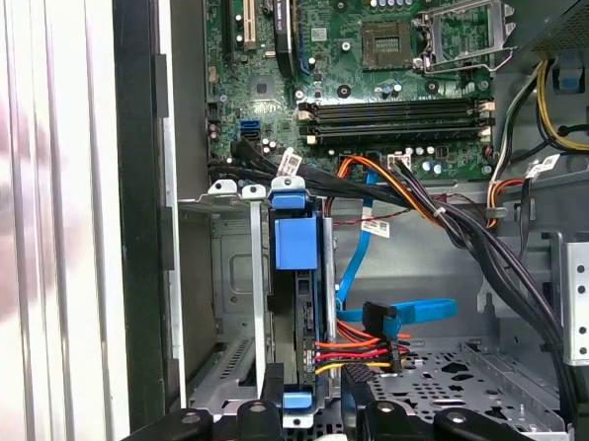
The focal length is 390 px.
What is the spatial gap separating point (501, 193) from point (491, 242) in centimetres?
7.0

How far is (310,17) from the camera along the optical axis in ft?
1.15

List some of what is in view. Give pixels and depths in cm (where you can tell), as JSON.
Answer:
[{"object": "grey metal cage walls", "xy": [234, 287], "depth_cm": 36.0}, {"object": "flat blue cable", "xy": [410, 310]}]

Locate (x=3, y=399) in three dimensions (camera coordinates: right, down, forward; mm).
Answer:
(-287, 177, 374)

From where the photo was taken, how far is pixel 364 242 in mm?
290

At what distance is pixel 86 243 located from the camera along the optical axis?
373mm

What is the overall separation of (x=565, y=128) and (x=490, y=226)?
123 millimetres

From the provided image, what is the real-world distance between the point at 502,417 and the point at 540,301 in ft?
0.24

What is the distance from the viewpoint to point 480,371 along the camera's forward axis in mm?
294

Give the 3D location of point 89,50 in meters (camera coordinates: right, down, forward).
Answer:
(-0.198, -0.164, 0.378)

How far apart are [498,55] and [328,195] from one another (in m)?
0.19

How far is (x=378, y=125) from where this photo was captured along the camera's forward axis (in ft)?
1.10

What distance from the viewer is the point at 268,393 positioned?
132 millimetres

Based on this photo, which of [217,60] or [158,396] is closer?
[158,396]

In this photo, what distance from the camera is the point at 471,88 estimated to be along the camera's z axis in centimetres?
34.1

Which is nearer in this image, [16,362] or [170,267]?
[170,267]

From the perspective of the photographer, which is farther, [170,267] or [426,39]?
[426,39]

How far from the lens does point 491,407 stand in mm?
237
